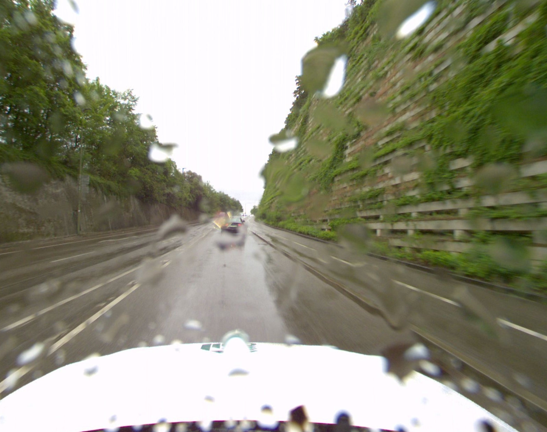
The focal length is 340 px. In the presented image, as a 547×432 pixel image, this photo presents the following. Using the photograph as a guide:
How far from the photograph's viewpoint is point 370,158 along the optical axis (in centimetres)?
1719

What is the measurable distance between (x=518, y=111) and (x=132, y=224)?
27.4 meters

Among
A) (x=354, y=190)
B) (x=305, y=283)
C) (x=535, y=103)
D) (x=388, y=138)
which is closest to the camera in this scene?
(x=305, y=283)

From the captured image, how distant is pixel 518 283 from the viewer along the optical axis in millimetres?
7082

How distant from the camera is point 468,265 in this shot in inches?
320

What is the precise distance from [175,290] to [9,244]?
12.1 m

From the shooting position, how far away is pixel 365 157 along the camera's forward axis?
59.8 feet

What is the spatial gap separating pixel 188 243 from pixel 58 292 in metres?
11.3

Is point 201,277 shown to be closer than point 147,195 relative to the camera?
Yes

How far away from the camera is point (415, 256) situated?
34.9 ft

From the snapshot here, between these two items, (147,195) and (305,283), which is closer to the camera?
(305,283)

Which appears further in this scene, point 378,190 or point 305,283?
point 378,190

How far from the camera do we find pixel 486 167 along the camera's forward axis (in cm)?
967

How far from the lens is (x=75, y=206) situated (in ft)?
65.4

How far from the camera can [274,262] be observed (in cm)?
1099

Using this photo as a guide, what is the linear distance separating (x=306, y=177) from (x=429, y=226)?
20.4 meters

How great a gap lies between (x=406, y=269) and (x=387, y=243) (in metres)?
4.37

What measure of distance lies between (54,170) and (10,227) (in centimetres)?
547

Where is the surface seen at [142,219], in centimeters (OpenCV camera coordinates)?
(-1313, 36, 3202)

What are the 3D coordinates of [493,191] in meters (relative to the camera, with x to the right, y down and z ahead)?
(5.19, -0.58, 9.13)

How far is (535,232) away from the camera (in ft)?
26.2

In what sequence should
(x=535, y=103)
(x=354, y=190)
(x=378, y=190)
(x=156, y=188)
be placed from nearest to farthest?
(x=535, y=103) < (x=378, y=190) < (x=354, y=190) < (x=156, y=188)

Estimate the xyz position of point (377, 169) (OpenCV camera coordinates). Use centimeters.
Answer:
(449, -209, 1619)
